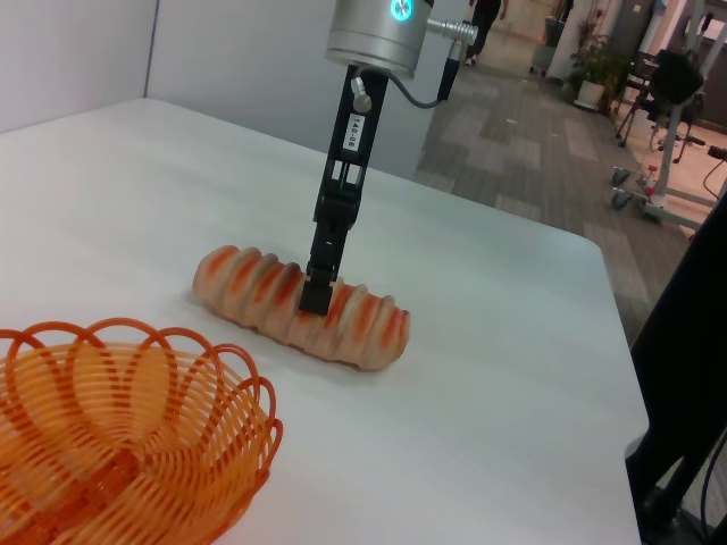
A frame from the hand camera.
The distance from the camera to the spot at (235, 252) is 43.3 cm.
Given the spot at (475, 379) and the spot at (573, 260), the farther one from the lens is the spot at (573, 260).
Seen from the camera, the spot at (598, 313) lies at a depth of 58.3 cm.
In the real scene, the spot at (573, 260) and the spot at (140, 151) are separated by 43.3 cm, point to point.
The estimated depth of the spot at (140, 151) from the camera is 66.1 cm.
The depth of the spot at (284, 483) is 31.8 cm.
